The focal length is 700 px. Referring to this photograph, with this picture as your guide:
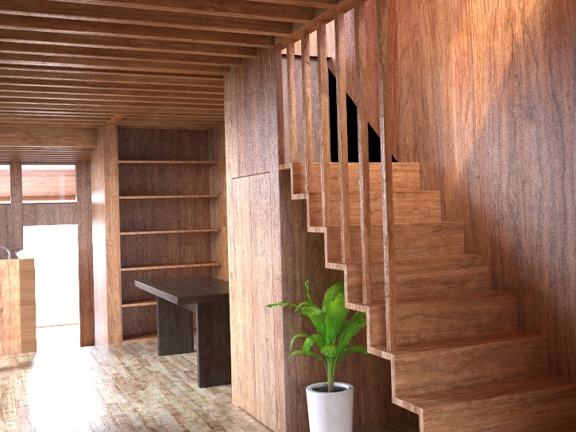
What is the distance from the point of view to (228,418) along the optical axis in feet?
15.1

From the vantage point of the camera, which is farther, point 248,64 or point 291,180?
point 248,64

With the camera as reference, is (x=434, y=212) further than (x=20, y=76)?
No

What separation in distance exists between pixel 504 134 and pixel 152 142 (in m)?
5.19

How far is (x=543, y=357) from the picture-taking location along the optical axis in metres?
3.26

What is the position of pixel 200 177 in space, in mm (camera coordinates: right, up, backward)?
(-1013, 443, -8184)

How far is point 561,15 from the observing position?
3.12m

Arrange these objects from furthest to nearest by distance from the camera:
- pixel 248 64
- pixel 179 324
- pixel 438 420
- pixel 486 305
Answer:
pixel 179 324 → pixel 248 64 → pixel 486 305 → pixel 438 420

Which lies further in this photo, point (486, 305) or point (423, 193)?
point (423, 193)

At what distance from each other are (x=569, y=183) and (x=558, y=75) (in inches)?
19.3

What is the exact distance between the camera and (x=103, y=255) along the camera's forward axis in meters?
7.52

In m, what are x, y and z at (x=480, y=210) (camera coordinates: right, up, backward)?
(1.01, 0.03, -3.69)

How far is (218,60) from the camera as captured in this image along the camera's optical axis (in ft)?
15.0

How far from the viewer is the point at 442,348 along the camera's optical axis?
306cm

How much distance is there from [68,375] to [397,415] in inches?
118

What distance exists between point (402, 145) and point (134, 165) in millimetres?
4275

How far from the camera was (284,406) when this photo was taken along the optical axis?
13.4 feet

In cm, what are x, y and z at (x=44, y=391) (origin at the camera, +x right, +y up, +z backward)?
(-188, -134, -548)

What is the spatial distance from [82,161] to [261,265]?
239 inches

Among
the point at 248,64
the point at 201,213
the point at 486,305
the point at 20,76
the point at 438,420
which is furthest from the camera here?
the point at 201,213

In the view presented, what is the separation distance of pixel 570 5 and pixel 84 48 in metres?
2.74

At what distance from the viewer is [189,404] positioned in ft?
16.2

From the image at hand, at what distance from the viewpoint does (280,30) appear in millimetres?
3829
